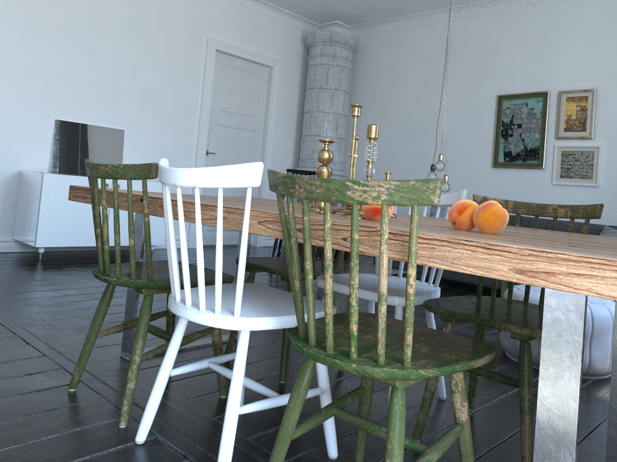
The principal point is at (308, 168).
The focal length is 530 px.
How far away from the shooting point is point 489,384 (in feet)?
7.65

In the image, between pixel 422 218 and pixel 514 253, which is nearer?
pixel 514 253

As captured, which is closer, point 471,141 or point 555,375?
point 555,375

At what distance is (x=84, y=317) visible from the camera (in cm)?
283

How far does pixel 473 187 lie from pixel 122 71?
4013 mm

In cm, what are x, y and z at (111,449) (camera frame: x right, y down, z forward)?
(-56, 80, 151)

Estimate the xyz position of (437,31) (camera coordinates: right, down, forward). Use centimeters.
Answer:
(159, -168, 653)

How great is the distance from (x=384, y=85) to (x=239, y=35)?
6.51ft

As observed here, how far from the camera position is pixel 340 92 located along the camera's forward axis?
6987 mm

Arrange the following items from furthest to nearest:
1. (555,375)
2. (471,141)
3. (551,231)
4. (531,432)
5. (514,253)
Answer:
(471,141) > (551,231) > (531,432) > (555,375) > (514,253)

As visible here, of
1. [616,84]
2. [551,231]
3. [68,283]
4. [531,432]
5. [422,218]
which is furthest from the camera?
[616,84]

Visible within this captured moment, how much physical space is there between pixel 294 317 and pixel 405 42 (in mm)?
5910

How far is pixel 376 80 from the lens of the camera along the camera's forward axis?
7096 mm

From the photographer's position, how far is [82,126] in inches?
203

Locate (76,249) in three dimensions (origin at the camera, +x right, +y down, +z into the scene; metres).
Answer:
(-2.25, 0.80, 5.15)

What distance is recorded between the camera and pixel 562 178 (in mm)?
5369

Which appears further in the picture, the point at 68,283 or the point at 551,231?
the point at 68,283

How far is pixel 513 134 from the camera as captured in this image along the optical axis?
5.76 metres

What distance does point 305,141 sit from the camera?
23.1ft

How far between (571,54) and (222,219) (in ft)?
17.0

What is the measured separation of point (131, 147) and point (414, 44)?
12.1 ft

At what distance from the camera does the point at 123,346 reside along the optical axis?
2.28 metres

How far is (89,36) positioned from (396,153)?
3.79 meters
